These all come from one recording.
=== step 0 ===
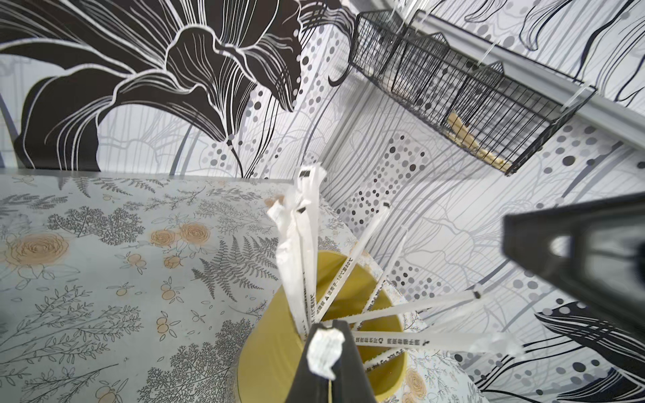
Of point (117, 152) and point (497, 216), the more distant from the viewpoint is point (497, 216).
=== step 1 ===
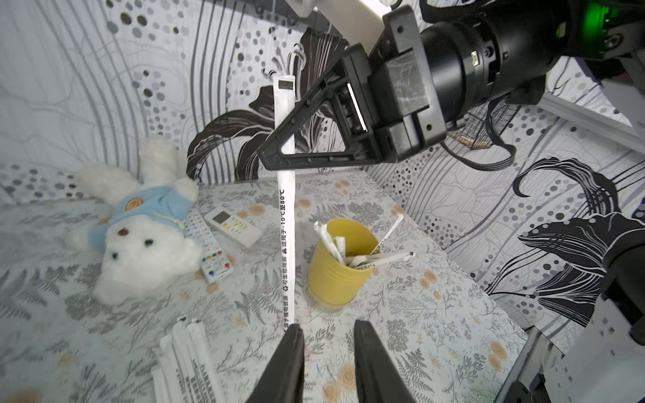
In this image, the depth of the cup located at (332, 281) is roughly 38 cm.
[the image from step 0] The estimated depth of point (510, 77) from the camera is 40 cm.
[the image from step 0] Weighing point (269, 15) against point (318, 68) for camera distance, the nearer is point (269, 15).
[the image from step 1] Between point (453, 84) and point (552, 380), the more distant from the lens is point (552, 380).
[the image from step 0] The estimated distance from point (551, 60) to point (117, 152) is 73 cm.
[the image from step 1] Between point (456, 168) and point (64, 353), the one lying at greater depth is point (456, 168).
